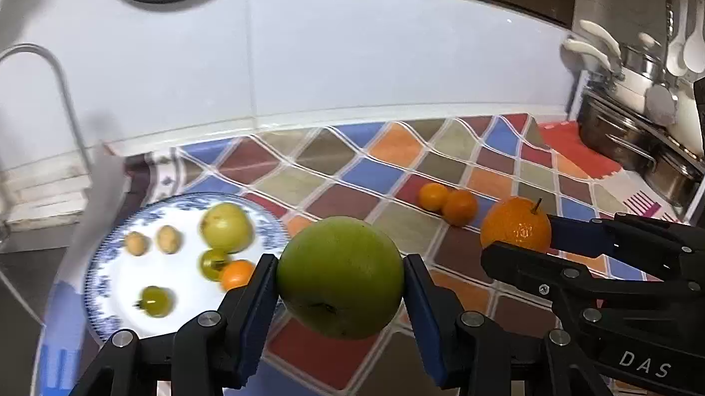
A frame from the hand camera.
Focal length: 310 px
The yellow fruit near [225, 227] has a depth from the camera of 261 mm.
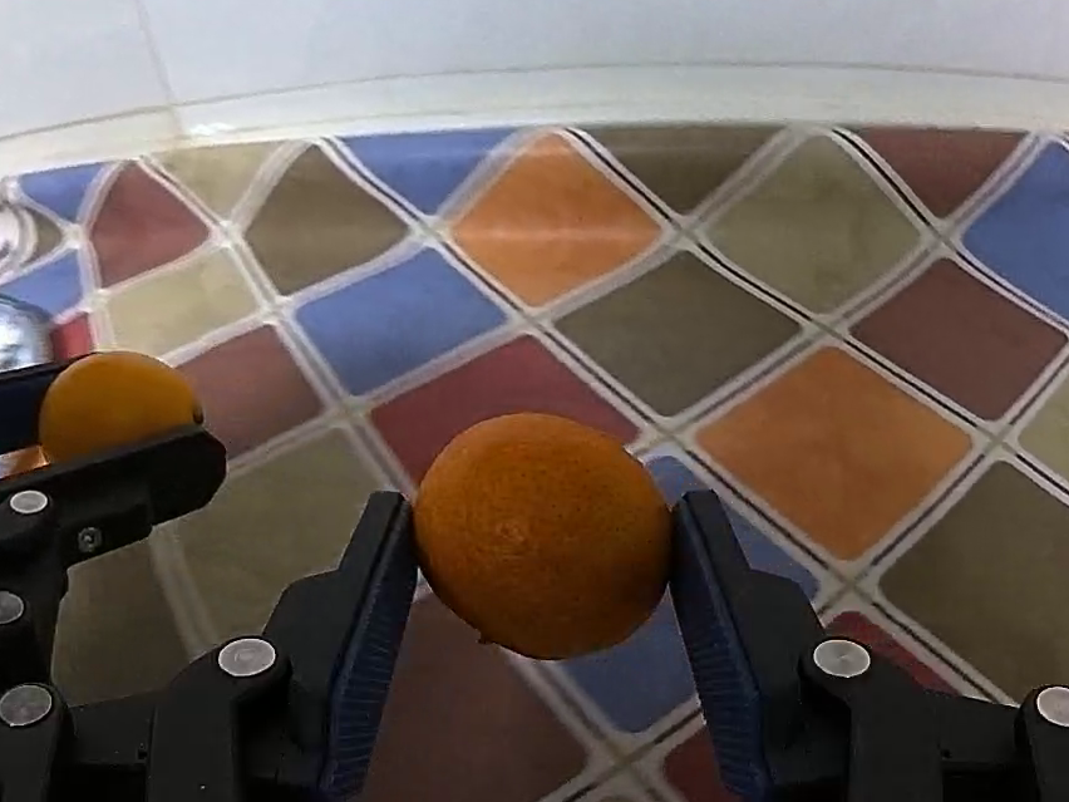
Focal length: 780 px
The orange near [541, 535] has a depth from the camera of 102 mm.
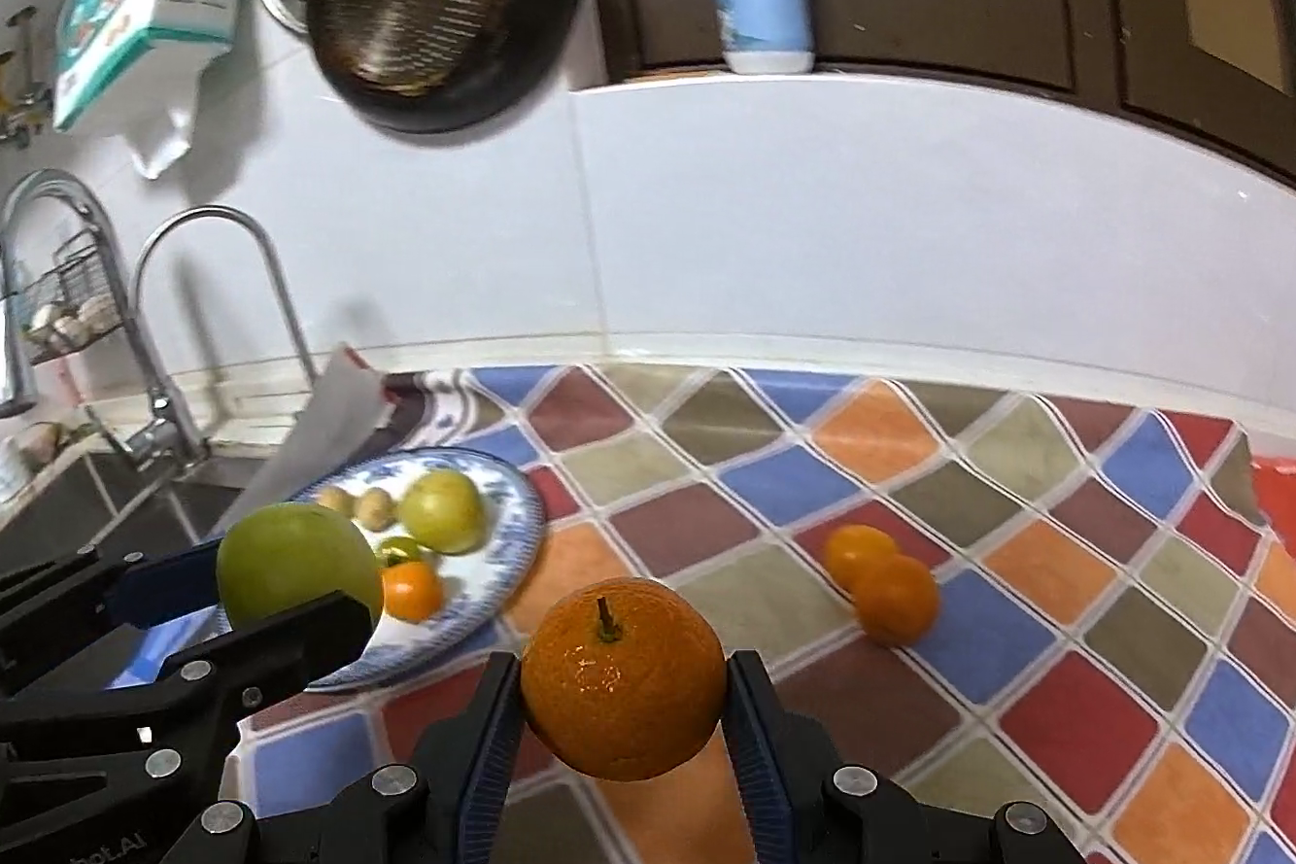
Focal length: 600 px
The large yellow-green fruit near [282, 558] has a depth from the camera of 138 mm.
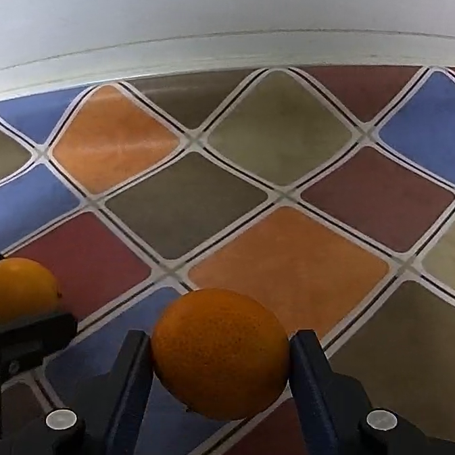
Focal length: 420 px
The orange near [220, 350] has a depth from the camera of 103 mm.
